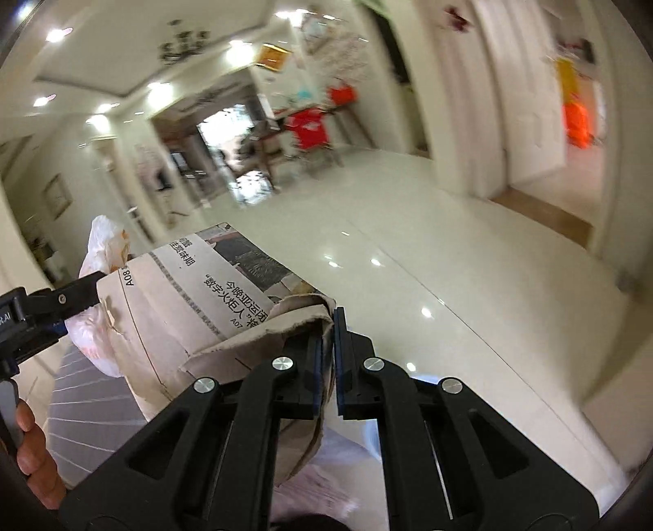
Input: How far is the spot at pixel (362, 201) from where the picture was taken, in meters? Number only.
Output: 2.06
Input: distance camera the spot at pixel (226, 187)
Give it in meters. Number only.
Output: 4.34
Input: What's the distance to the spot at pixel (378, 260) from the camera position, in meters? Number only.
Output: 1.39
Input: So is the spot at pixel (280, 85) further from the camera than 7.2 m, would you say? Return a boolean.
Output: false
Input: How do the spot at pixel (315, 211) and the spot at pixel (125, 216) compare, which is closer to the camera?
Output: spot at pixel (315, 211)
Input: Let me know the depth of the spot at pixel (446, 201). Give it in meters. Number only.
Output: 1.61
